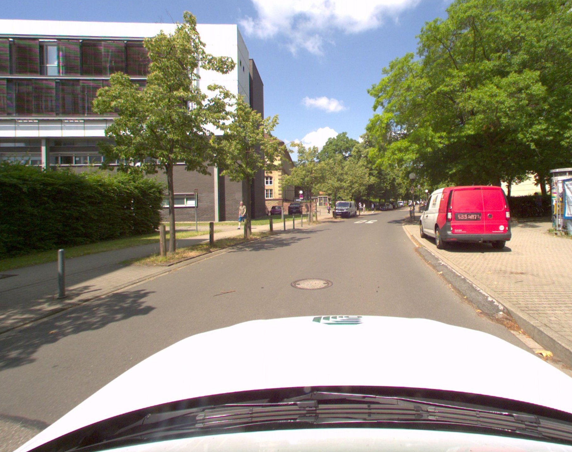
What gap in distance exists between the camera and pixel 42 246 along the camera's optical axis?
11.6 metres

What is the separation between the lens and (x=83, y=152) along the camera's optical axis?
1168 inches

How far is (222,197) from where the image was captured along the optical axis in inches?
1133

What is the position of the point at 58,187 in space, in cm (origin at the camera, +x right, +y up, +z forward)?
(-769, 136, 1188)

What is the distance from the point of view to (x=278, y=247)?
10855mm

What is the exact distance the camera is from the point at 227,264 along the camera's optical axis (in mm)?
8125

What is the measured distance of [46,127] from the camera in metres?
28.7

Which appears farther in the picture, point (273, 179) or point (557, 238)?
point (273, 179)

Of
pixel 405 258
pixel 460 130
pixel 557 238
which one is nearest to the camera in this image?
pixel 405 258

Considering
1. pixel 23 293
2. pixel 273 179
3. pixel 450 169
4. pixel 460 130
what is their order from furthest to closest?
pixel 273 179, pixel 450 169, pixel 460 130, pixel 23 293

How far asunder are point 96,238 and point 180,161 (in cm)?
587

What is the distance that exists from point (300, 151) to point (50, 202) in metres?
16.9

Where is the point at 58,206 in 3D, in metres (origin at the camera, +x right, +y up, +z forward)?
(-7.77, 0.74, 12.07)

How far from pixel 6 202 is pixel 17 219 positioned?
0.69m

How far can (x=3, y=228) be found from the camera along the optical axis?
408 inches

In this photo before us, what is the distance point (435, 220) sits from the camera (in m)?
8.45

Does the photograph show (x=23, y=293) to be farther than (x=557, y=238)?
No

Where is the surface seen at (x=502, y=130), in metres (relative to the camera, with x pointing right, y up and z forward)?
(13.37, 5.79, 16.54)

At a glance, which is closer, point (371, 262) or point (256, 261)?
point (371, 262)

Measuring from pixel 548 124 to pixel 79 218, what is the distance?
71.3 ft

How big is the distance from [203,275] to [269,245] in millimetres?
4862

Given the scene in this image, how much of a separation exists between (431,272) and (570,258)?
3.39 metres

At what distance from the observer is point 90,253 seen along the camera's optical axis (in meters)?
10.9
